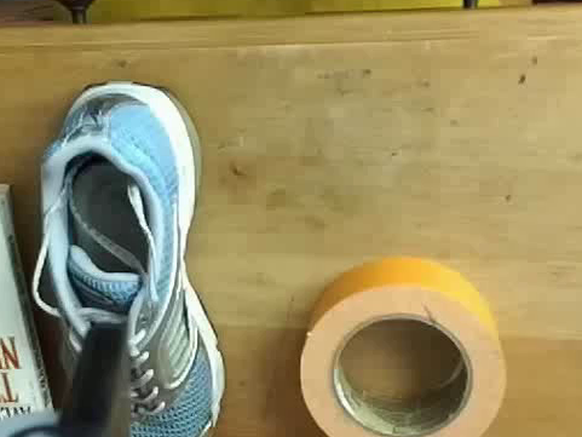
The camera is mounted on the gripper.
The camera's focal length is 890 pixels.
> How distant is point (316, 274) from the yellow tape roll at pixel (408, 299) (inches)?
2.8 inches
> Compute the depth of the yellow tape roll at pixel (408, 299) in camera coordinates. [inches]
20.1 inches
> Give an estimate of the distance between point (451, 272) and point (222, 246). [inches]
5.6 inches
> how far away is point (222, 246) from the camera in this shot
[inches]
22.2 inches
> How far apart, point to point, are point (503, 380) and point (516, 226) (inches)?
3.6 inches
